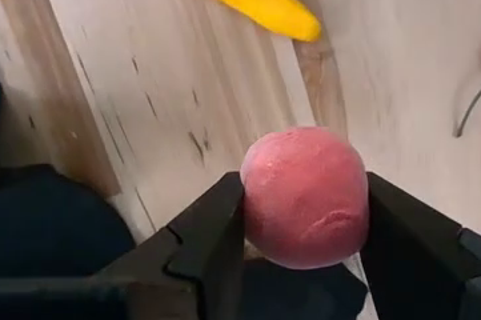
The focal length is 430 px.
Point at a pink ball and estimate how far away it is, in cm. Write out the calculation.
Position in the image: (305, 182)
Opposite edges: (302, 128), (307, 268)
Size in pixels = √((307 - 302)² + (268 - 128)²) = 140 px
Real size ≈ 3.2 cm
Distance = focal length · real size / size in pixels = 430 · 3.2 / 140 = 9.8 cm
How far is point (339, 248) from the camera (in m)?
0.094
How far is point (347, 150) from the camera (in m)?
0.102
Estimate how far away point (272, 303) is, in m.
0.178
